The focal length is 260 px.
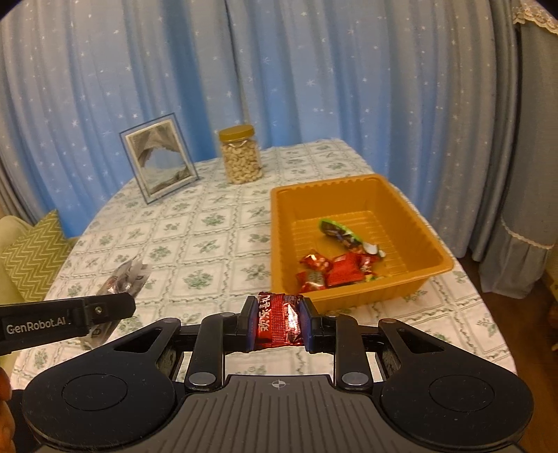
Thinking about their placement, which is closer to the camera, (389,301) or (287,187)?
(389,301)

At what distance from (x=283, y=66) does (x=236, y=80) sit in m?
0.177

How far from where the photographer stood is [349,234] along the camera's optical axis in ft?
1.270

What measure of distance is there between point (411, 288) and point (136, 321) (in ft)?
1.286

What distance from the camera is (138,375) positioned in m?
0.053

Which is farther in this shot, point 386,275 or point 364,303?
point 386,275

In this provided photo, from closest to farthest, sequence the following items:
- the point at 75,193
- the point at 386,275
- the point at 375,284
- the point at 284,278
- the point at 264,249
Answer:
the point at 375,284, the point at 284,278, the point at 386,275, the point at 264,249, the point at 75,193

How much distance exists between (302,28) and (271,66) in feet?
0.609

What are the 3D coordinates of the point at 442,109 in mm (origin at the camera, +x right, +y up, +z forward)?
(715, 572, 864)

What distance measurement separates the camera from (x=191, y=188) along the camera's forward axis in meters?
0.708

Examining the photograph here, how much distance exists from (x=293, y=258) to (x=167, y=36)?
898mm

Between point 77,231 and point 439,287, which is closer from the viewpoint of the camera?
point 439,287

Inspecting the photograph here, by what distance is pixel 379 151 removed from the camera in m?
1.003

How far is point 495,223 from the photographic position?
3.396ft

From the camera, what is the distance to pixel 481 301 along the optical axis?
0.270 meters

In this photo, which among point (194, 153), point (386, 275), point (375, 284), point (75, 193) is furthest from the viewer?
point (75, 193)

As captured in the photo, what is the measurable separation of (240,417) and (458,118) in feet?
4.379

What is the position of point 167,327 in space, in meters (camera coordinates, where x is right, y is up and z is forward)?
(-0.038, -0.030, 0.082)

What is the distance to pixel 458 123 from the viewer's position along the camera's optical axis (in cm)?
90.6

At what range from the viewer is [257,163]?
66.2 centimetres

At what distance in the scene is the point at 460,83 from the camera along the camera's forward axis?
0.792 m

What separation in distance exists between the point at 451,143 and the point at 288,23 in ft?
2.946

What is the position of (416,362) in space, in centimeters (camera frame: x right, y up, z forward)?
(3.8, -3.3, 5.9)
